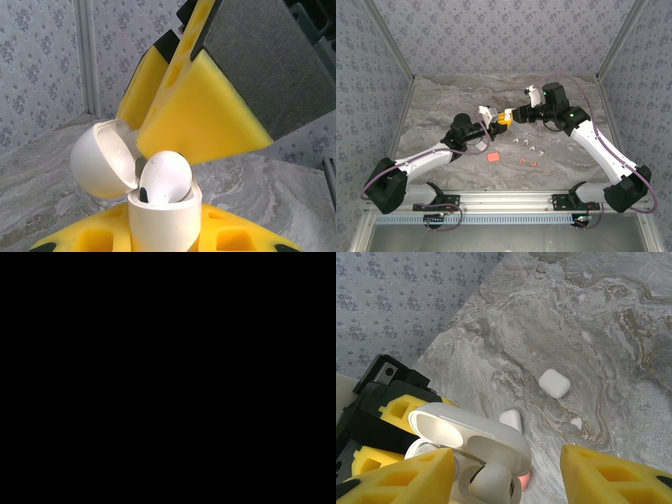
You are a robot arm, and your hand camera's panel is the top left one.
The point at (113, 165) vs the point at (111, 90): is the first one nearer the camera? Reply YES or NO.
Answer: YES
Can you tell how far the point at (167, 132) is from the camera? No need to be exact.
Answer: About 76 millimeters from the camera.
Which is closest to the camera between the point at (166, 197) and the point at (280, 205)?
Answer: The point at (166, 197) is closest.
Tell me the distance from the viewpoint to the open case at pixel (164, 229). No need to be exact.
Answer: I'd say 63 millimeters.
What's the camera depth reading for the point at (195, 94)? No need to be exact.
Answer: Looks like 68 millimeters.
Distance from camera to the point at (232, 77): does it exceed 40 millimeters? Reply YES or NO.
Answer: YES
